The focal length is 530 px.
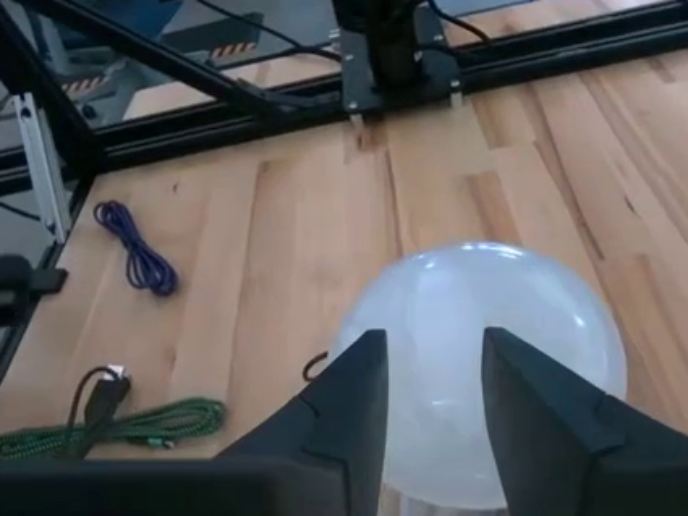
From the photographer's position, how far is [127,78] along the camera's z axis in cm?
246.4

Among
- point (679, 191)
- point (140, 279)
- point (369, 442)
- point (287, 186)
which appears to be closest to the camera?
point (369, 442)

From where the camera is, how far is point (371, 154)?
52.1 cm

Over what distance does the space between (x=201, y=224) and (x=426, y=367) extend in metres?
0.394

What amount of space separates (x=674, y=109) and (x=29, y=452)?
58.9cm

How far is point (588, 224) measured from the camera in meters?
0.395

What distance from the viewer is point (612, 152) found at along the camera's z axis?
439 mm

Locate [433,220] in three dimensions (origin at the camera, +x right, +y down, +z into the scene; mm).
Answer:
(76, -31, 439)

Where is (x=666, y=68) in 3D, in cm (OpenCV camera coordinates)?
(32.4, -19.1, 50.1)

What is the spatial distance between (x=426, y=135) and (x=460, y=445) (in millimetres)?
421

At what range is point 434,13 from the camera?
625 millimetres

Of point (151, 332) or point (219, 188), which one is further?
point (219, 188)

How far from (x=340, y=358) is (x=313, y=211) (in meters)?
0.401

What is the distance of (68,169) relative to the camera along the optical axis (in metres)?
0.602

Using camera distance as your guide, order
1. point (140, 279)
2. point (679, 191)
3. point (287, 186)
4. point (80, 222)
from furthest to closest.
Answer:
point (80, 222) → point (287, 186) → point (140, 279) → point (679, 191)

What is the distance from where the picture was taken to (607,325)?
158mm

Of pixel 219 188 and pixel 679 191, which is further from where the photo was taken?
pixel 219 188

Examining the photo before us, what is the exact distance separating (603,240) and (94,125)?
1.847ft

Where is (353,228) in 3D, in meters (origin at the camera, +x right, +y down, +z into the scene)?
(0.009, -0.025, 0.455)

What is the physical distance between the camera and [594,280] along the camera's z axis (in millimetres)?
359

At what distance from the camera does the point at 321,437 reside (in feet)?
0.204

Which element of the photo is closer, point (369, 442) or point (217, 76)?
point (369, 442)

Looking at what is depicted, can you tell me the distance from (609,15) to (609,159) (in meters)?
0.227
